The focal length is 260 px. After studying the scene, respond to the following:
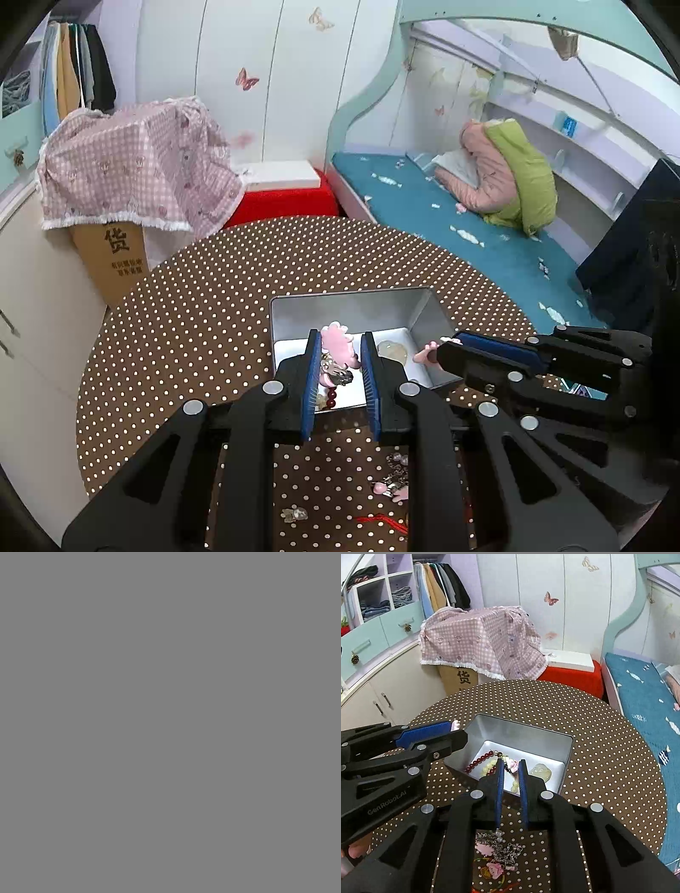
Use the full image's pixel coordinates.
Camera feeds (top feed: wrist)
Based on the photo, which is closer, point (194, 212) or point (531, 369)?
point (531, 369)

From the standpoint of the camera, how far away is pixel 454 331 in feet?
0.644

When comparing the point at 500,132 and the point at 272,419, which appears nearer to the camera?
the point at 272,419

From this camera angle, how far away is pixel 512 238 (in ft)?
3.561

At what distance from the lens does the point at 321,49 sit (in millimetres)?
998

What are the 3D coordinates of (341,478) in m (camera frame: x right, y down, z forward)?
(0.001, 0.161, 0.157)

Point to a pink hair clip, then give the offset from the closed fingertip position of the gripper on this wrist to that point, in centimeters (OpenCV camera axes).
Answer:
(336, 344), offset (-0.2, 0.1, -0.2)

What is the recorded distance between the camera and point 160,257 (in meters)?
0.759

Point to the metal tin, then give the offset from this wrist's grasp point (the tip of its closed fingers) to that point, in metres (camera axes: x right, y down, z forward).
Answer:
(429, 323), offset (0.085, 0.013, 0.102)

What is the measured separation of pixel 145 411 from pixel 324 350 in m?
0.189

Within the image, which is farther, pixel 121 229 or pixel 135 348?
pixel 121 229

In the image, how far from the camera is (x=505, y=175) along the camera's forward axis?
1008mm

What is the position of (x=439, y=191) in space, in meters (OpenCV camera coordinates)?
(0.545, -0.447, 1.309)

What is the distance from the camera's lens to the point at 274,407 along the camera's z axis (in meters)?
0.072

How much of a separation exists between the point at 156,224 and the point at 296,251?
58.4 cm

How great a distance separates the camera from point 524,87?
1.094 meters

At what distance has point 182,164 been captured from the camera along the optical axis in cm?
87.0

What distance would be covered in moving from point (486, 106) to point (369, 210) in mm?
1425

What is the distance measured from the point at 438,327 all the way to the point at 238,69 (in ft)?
4.763
